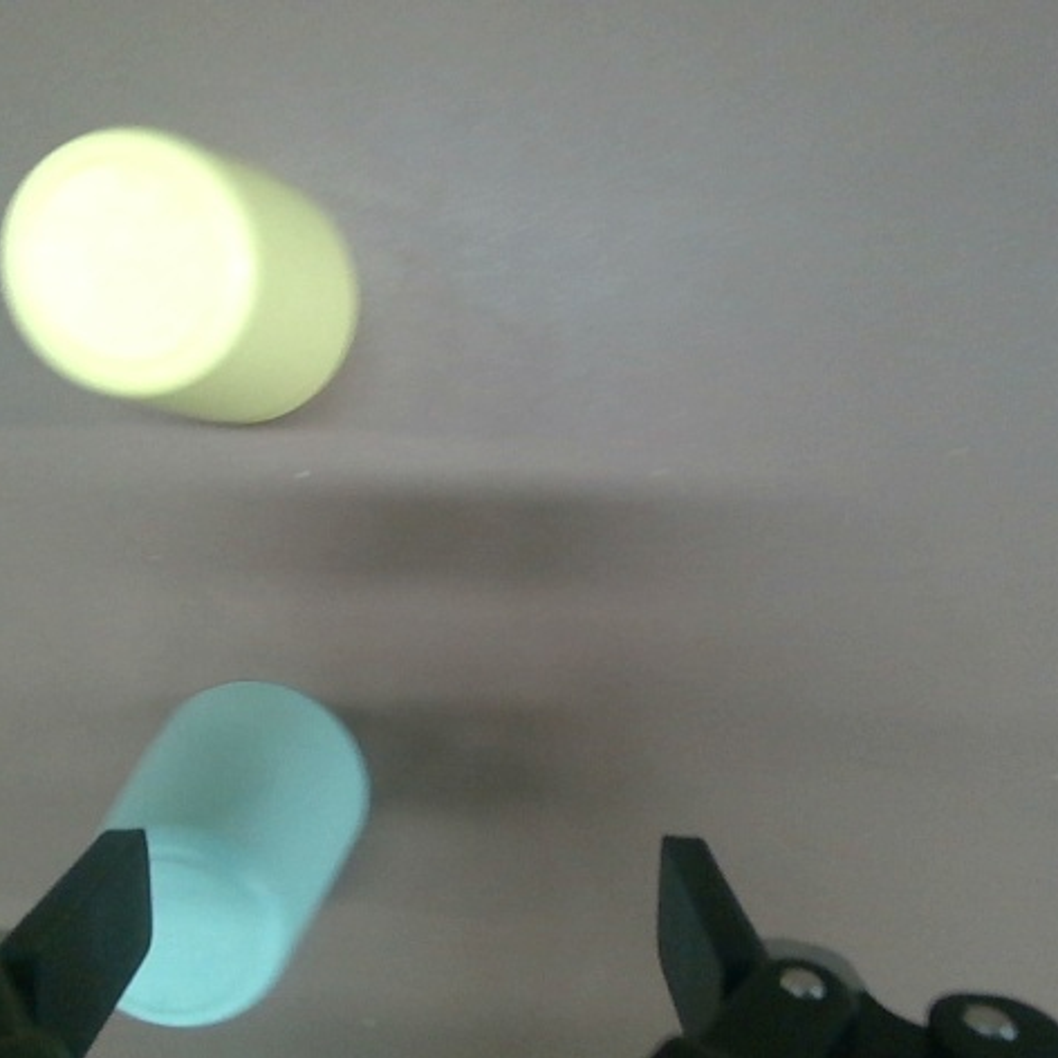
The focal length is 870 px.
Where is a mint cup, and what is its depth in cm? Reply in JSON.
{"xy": [240, 841], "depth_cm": 21.8}
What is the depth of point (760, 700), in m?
0.29
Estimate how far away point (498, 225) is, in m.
0.26
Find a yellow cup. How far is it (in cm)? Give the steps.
Pixel: (173, 274)
Edge pixels: (138, 399), (218, 156)
Apparent size = sqrt((218 - 138)^2 + (399 - 156)^2) = 256 px
Physical size: about 5.7 cm
Distance from the camera = focal length * physical size / apparent size = 870 * 5.7 / 256 = 19.4 cm
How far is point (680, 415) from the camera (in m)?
0.27
